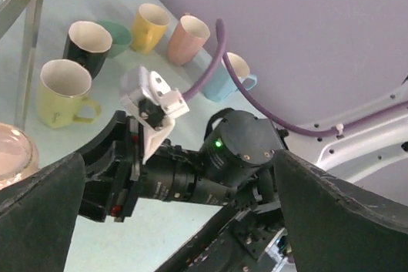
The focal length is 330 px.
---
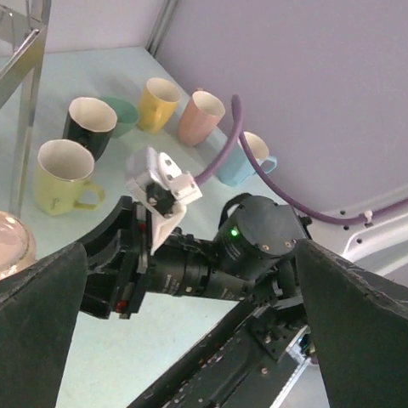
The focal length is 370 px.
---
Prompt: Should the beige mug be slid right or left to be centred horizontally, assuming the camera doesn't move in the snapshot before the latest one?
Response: right

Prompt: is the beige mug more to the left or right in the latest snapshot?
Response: left

